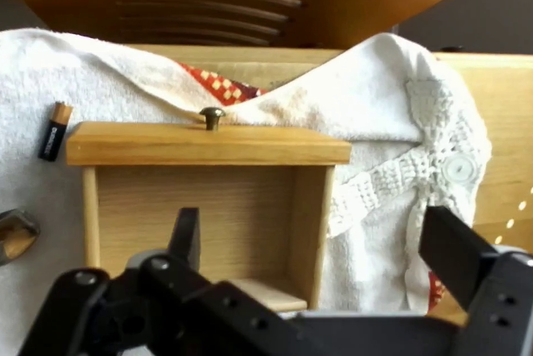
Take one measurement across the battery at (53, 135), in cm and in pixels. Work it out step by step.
Actual size ≈ 4.9 cm
Endpoints: (45, 160), (65, 103)
Apparent size = √((65 − 45)² + (160 − 103)²) = 60 px
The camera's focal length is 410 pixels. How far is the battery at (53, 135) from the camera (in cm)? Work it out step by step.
Depth = focal length × actual size / apparent size = 410 × 4.9 / 60 = 33.5 cm
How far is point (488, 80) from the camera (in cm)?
46.8
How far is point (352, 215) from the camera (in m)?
0.426
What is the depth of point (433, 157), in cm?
43.3
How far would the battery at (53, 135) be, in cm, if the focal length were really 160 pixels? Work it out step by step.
Depth = focal length × actual size / apparent size = 160 × 4.9 / 60 = 13.1 cm
